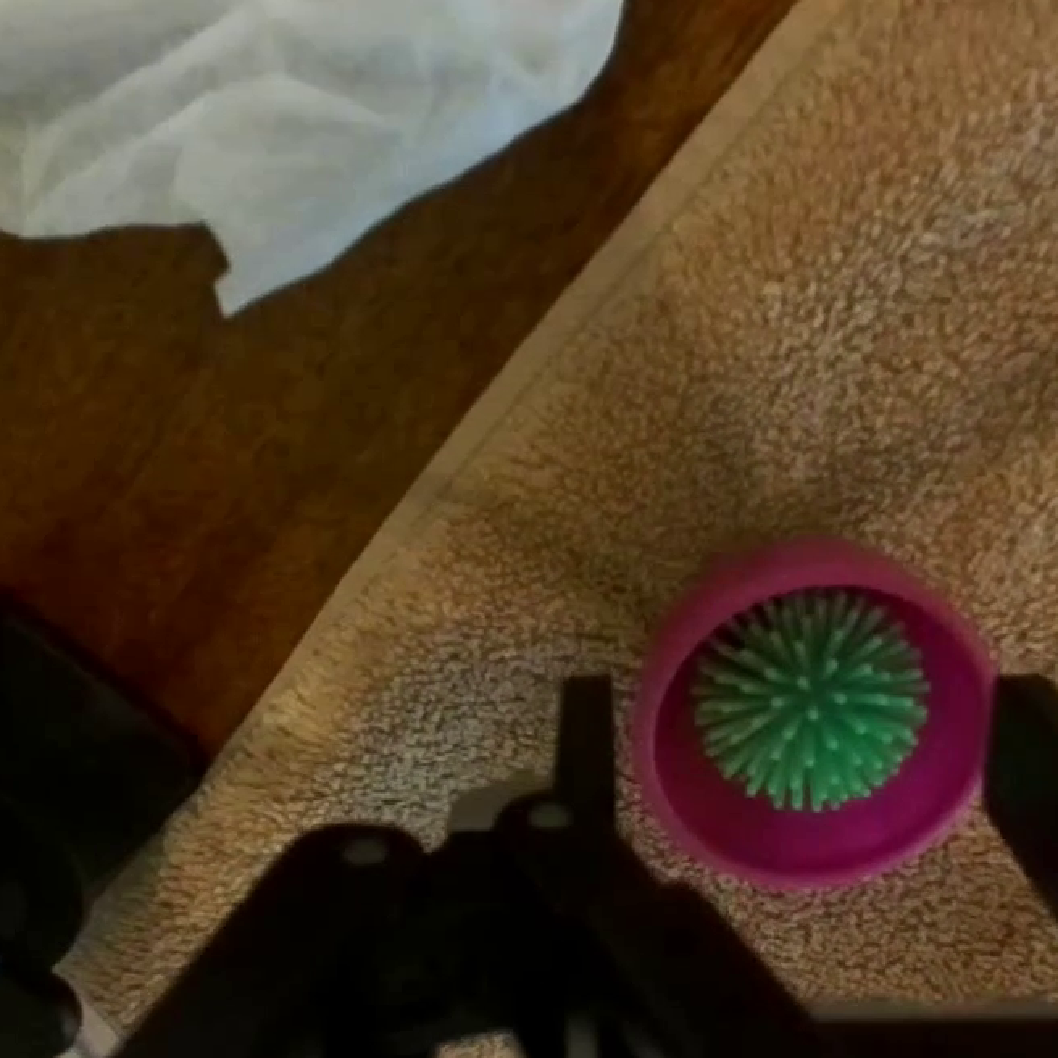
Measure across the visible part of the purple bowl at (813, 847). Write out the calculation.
Real span: about 5.8 cm
Opposite edges: (764, 886), (862, 549)
Span in the image = sqrt((862 - 764)^2 + (886 - 549)^2) = 351 px
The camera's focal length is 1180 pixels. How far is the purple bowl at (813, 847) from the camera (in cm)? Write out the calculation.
Distance = focal length * real span / span in the image = 1180 * 5.8 / 351 = 19.5 cm
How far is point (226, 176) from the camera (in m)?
0.127
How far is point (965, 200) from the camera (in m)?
0.186
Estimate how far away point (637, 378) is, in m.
0.197
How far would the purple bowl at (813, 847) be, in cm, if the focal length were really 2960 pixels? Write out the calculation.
Distance = focal length * real span / span in the image = 2960 * 5.8 / 351 = 48.9 cm
